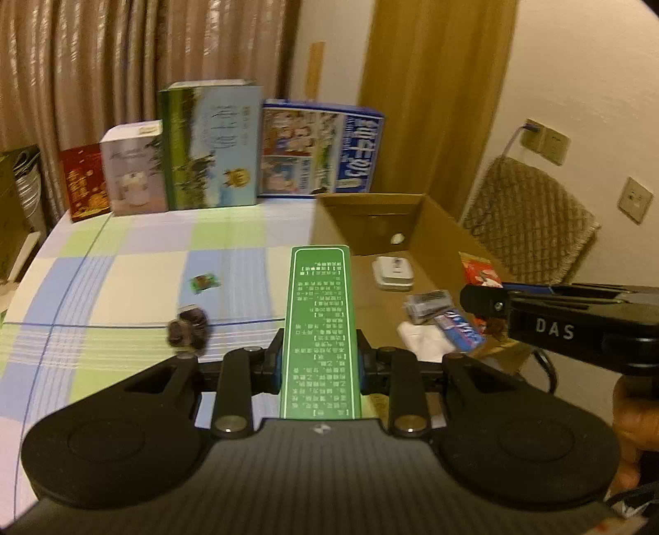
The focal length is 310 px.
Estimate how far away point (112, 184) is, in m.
0.534
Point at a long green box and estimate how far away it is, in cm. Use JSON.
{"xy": [319, 366], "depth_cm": 11.1}
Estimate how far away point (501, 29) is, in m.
0.640
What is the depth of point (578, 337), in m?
0.091
